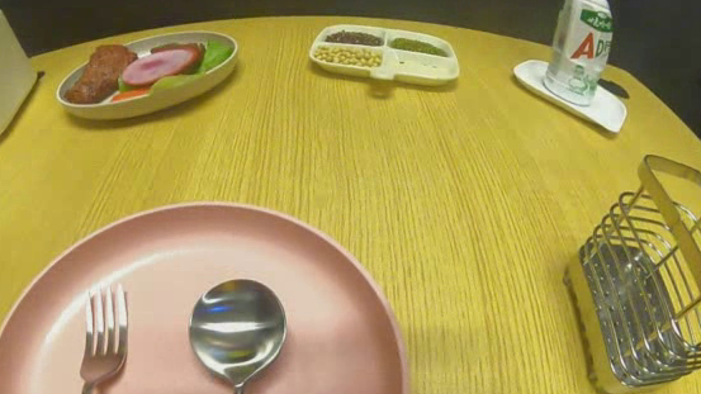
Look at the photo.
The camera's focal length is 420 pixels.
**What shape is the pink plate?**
Round

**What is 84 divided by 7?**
It's 12

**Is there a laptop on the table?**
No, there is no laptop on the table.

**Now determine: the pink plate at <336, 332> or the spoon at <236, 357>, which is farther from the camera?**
The pink plate

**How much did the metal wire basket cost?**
The photo doesn't show what the basket cost, so I can't tell.

